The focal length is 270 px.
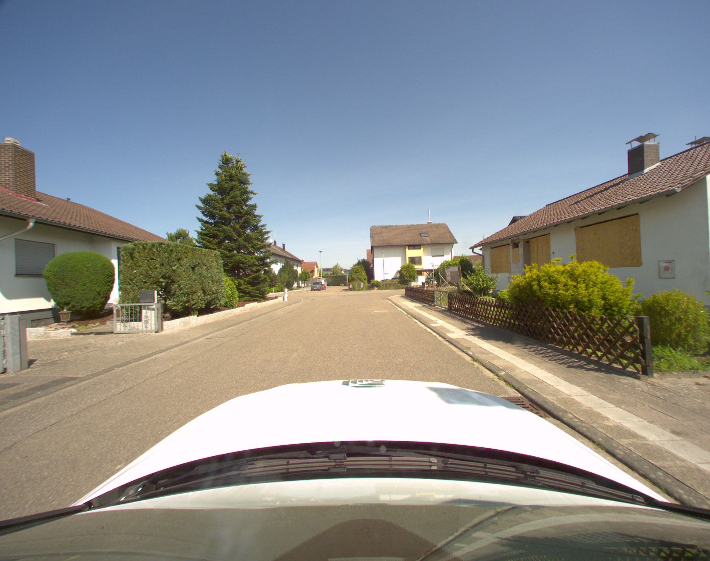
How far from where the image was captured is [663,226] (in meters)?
7.52

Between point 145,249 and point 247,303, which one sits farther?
point 247,303

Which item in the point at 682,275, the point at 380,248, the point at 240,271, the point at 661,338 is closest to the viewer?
the point at 661,338

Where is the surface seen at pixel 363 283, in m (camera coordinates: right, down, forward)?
(0.54, 0.71, 37.57)

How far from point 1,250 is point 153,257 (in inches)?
181

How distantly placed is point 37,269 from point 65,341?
509 centimetres

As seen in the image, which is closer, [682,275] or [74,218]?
[682,275]

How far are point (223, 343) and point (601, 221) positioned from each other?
13024 mm

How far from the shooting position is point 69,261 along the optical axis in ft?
29.5

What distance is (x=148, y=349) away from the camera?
6.19 m

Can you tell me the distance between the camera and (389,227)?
4715 cm

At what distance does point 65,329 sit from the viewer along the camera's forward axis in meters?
8.29

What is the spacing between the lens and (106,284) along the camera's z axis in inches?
385

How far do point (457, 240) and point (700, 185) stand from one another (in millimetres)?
36078

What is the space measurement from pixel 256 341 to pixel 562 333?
6674mm

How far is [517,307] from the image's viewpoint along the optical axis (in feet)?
21.3

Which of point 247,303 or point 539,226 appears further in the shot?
point 247,303

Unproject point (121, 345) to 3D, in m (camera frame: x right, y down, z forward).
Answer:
(-5.83, 1.61, 6.49)

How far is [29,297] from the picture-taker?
365 inches

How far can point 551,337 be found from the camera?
536 centimetres

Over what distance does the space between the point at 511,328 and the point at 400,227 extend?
41.5 m

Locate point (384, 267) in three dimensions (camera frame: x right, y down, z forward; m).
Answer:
(3.91, -1.88, 43.04)

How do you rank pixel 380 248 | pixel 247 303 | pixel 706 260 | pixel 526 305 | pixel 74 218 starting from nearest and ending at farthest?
pixel 526 305 < pixel 706 260 < pixel 74 218 < pixel 247 303 < pixel 380 248
